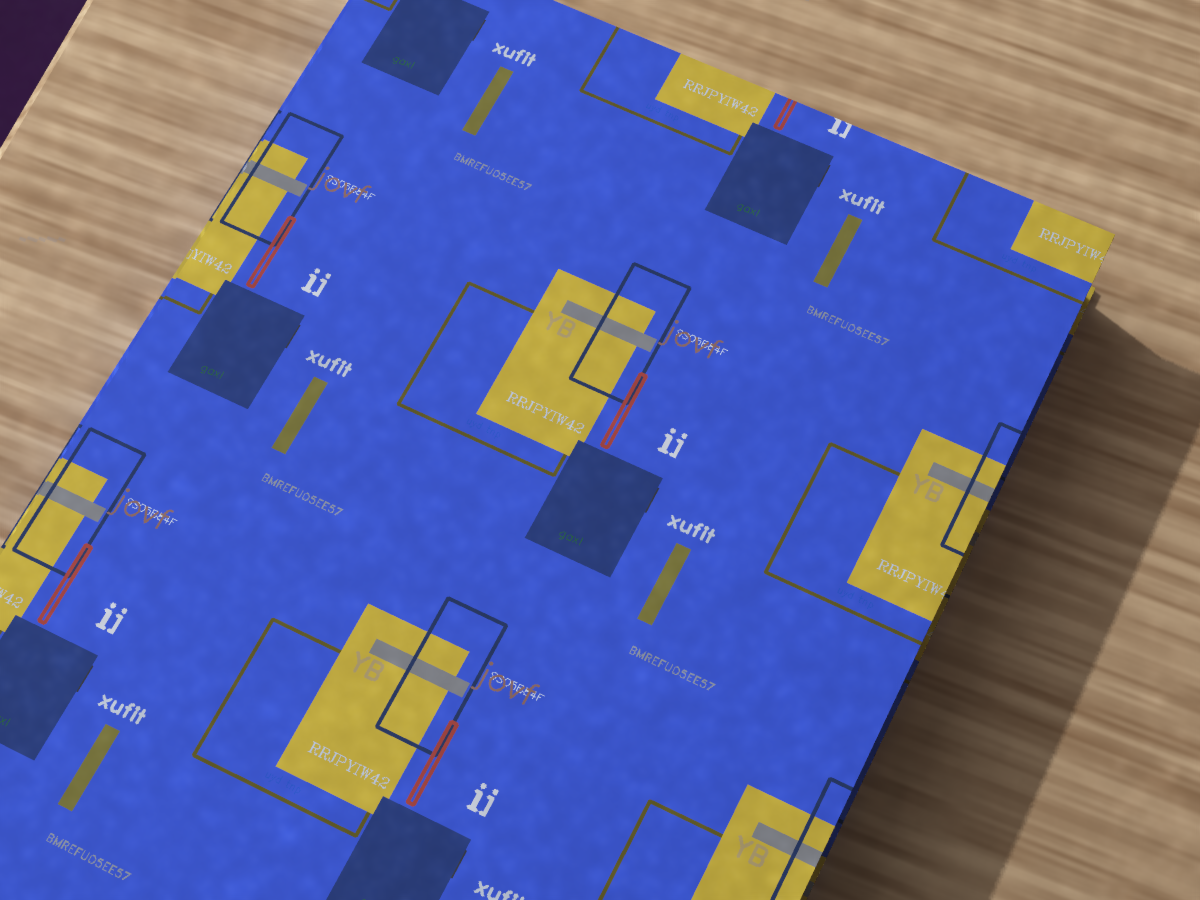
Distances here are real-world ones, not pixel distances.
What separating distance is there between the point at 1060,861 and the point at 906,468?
0.201 ft

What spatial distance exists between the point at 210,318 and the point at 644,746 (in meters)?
0.094

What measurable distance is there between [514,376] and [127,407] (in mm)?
58

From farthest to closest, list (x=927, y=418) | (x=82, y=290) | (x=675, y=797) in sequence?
(x=82, y=290), (x=927, y=418), (x=675, y=797)

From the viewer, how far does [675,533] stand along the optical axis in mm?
360

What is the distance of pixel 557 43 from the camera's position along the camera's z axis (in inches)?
15.51

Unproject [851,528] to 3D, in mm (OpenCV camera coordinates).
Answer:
(37, 11, 360)

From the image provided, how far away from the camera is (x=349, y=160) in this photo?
386mm

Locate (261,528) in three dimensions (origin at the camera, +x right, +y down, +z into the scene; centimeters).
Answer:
(-5.0, 1.1, 36.2)

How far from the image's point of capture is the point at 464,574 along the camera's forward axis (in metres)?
0.359

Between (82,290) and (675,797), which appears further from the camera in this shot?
(82,290)

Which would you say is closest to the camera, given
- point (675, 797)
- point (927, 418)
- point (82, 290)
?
point (675, 797)

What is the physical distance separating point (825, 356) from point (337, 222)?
0.256 feet

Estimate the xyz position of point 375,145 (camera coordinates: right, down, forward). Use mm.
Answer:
(-35, -48, 387)

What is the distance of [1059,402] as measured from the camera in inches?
15.30

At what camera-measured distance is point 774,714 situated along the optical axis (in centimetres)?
34.9

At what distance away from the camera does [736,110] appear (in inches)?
15.29

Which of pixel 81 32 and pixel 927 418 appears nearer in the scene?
pixel 927 418

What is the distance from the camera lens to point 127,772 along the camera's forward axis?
13.69 inches

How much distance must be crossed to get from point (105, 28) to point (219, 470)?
3.76 inches

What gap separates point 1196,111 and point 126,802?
0.674 feet

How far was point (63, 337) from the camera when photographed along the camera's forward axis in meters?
0.396
